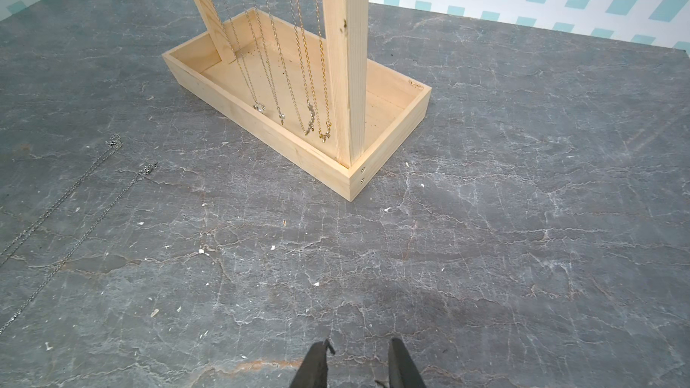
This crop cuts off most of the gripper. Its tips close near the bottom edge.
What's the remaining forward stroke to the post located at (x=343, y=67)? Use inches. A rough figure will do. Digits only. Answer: 5
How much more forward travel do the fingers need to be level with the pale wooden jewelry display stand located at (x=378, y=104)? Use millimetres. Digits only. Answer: 294
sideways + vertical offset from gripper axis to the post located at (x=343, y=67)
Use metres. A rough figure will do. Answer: left by 0.01 and up by 0.10
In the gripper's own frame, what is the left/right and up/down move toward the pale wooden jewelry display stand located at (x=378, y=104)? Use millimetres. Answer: right by 26 and up by 63
